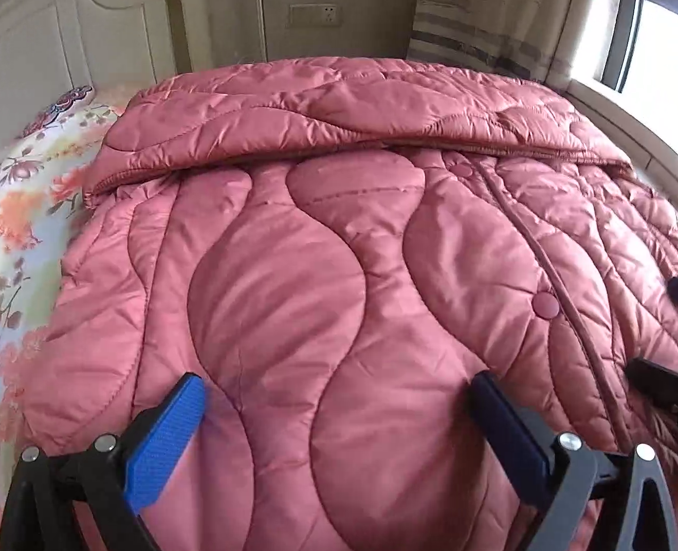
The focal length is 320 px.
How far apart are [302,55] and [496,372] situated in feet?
3.74

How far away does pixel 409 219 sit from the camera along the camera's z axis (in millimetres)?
153

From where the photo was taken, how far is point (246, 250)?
0.14 m

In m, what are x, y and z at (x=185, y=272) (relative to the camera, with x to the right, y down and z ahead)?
(-0.069, -0.002, 0.130)

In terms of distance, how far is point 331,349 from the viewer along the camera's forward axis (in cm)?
10.9

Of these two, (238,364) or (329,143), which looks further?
(329,143)

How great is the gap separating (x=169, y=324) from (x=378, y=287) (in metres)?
0.09

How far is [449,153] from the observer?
0.20 metres

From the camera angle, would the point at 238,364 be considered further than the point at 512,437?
Yes

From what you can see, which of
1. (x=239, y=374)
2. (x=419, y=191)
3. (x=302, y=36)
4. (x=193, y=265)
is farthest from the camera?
(x=302, y=36)

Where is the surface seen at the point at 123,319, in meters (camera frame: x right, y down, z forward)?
(-0.093, 0.018, 0.113)

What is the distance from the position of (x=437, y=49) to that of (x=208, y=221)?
0.88m

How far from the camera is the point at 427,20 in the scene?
65.0 cm

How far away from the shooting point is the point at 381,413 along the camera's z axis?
0.10 m

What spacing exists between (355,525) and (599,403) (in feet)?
0.34

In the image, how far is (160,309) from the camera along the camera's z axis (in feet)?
0.39

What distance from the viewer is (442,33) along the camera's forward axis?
0.65m

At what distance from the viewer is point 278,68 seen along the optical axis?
222mm

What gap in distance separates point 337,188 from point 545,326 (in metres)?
0.12

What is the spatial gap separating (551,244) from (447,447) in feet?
0.40

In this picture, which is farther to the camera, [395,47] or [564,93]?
[395,47]

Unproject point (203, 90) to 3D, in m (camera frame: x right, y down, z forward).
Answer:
(-0.107, -0.148, 0.204)

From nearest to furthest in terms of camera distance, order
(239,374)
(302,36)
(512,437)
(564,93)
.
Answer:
1. (512,437)
2. (239,374)
3. (564,93)
4. (302,36)
